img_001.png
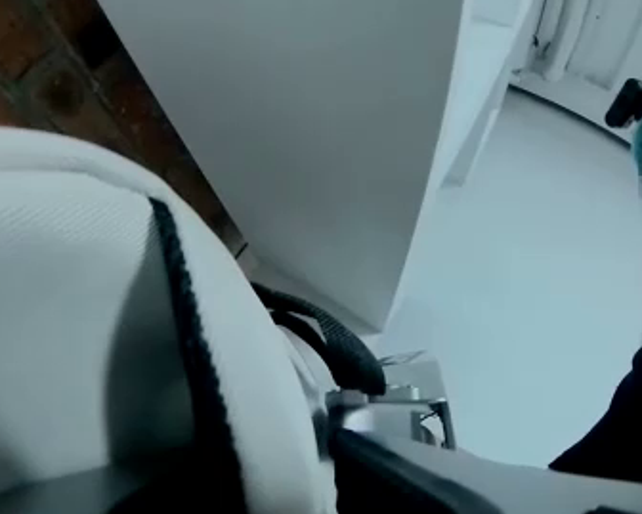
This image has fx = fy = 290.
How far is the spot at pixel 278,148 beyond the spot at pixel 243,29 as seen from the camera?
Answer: 3.0 in
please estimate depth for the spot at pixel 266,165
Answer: 9.2 in
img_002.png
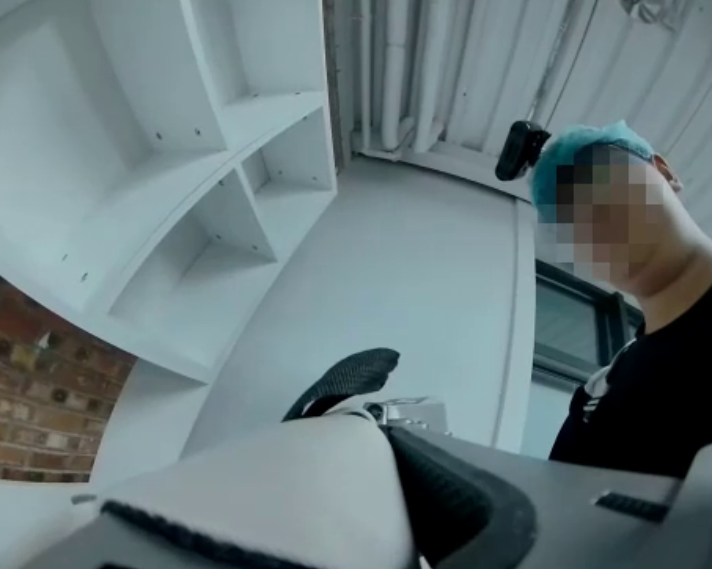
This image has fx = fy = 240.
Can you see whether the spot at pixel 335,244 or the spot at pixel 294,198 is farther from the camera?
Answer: The spot at pixel 335,244
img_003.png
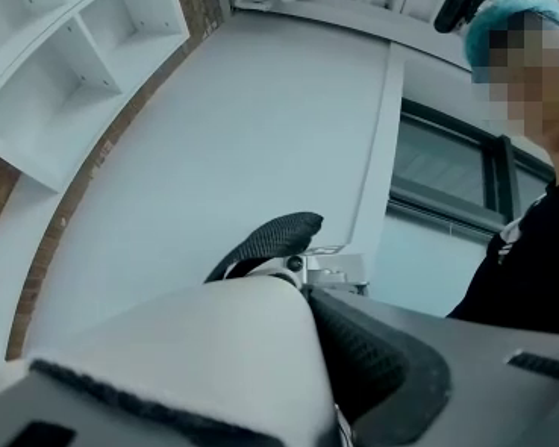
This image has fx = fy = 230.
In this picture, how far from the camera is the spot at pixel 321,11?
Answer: 38.5 in
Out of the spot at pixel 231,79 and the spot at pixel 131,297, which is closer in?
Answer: The spot at pixel 131,297
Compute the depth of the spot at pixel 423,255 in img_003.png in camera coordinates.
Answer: 41.1 in
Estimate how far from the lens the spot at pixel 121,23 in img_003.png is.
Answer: 21.7 in
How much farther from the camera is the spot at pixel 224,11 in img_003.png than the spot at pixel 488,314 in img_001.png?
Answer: 13.4 in
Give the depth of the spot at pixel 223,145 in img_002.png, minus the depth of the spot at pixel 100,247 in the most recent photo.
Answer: -16.7 in
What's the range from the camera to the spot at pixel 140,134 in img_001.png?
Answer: 11.2 in
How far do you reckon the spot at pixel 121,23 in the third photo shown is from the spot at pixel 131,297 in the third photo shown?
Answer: 38.1 in
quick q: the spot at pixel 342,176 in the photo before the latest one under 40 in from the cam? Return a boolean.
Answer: False
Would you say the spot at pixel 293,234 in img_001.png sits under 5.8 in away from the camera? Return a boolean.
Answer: False
